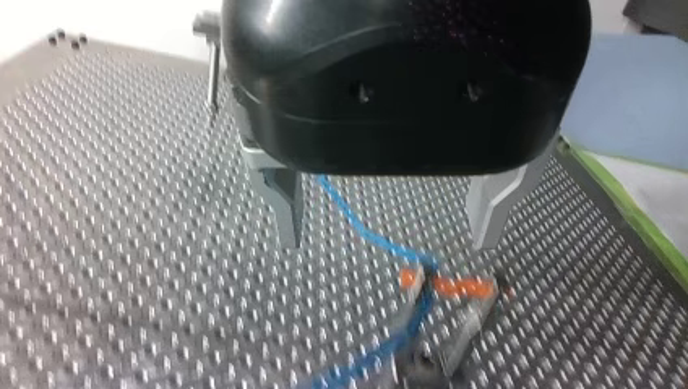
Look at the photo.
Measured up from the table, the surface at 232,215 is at 0 mm.
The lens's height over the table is 271 mm.
